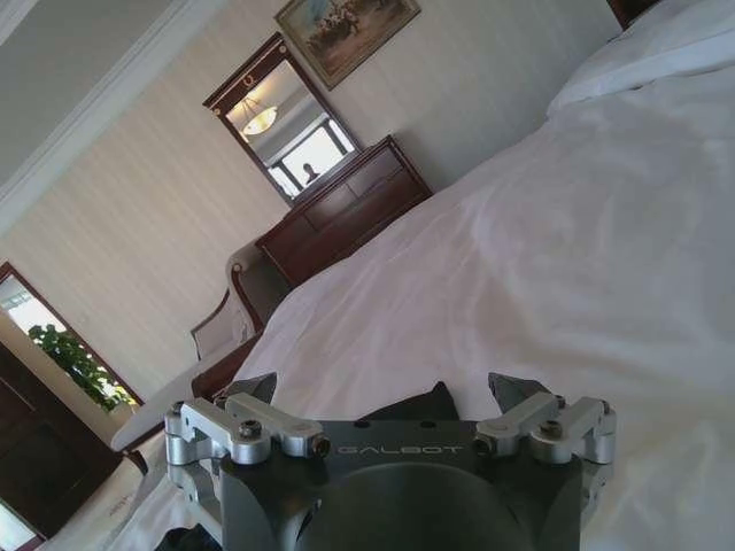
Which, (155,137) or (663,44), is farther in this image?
(155,137)

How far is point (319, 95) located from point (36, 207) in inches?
100.51

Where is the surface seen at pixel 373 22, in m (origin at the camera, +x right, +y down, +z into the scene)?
(0.078, -1.727, 2.997)

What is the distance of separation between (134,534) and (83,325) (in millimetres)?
4044

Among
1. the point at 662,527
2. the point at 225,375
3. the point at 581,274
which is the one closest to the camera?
the point at 662,527

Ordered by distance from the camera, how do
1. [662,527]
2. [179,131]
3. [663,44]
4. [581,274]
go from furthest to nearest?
[179,131], [663,44], [581,274], [662,527]

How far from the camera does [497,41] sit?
2949 millimetres

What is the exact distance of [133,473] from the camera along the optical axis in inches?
146.90

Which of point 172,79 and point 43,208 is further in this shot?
point 43,208

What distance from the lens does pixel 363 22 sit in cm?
300.4

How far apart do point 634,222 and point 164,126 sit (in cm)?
360.4

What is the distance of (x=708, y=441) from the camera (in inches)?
8.75

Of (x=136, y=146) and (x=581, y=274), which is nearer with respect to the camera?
(x=581, y=274)

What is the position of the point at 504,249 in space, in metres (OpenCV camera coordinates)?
(0.180, -0.038, 0.568)

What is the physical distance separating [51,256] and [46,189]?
57.1 centimetres

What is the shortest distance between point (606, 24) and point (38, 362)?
5616 mm

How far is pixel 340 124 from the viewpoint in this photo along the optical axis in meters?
3.195

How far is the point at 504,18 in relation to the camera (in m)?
2.903

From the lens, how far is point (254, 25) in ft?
10.144

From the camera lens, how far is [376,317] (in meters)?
0.702

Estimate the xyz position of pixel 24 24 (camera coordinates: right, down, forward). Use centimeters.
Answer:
(-177.5, -134.5, 235.9)

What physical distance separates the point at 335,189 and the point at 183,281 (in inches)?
66.29

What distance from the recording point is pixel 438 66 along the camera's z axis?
3039mm
